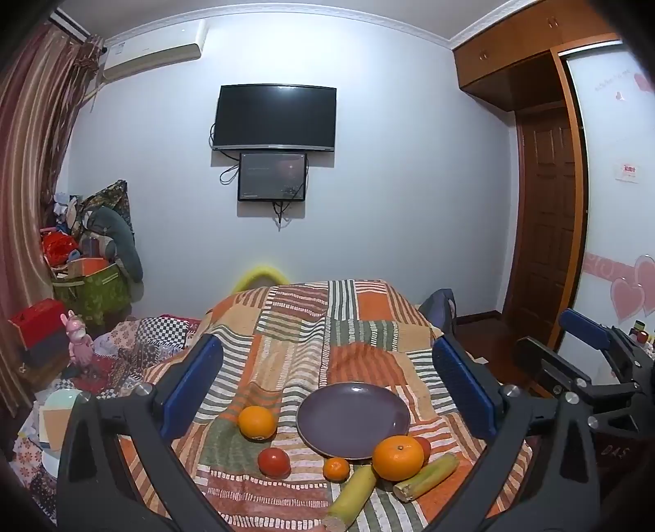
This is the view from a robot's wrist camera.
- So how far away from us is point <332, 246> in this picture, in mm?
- 1580 mm.
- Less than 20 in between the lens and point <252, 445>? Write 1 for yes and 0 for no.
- 1
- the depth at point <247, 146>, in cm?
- 126.6 cm.
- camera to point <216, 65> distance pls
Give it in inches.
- 44.8 in.
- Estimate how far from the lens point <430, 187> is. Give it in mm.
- 1619 mm.
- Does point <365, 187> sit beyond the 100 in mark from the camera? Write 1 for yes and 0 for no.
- 0
